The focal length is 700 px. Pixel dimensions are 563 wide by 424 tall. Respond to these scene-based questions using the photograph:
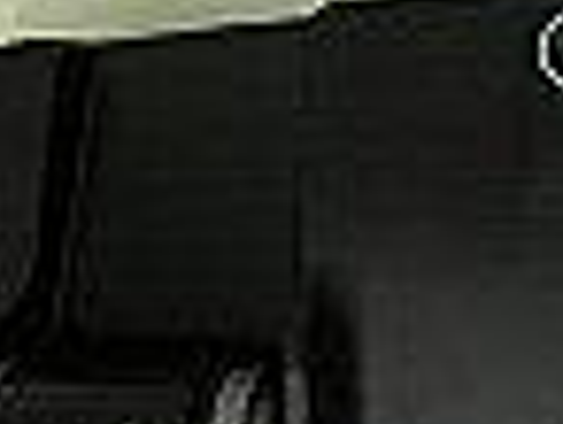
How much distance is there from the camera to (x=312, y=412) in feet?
1.34

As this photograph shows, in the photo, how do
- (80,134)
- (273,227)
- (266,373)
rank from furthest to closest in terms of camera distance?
1. (80,134)
2. (273,227)
3. (266,373)

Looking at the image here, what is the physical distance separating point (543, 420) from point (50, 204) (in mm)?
350

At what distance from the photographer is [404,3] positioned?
44.3 cm

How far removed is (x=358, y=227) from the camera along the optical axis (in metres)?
0.43

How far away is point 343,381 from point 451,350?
2.51 inches

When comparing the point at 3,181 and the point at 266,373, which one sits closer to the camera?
the point at 266,373

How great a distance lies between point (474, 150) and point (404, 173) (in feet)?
0.14

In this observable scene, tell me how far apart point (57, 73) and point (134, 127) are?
0.232ft

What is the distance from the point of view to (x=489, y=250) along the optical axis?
1.350 feet

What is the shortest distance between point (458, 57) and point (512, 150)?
6.6cm

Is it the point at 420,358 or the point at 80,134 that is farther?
the point at 80,134

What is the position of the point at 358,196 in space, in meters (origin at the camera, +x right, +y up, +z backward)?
(0.047, 0.010, -0.429)

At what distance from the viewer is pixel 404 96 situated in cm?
43.4

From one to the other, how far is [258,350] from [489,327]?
140 mm

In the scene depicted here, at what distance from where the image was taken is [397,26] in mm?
442

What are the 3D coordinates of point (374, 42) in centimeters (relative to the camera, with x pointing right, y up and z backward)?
(5.9, 10.9, -44.4)

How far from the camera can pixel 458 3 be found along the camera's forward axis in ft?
1.43

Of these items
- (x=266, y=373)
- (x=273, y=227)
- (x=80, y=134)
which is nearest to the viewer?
(x=266, y=373)

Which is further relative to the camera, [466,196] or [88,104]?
[88,104]

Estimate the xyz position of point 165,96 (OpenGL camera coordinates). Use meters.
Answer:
(-0.089, 0.090, -0.531)

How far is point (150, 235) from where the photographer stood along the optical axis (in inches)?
19.63

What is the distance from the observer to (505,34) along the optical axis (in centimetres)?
42.4
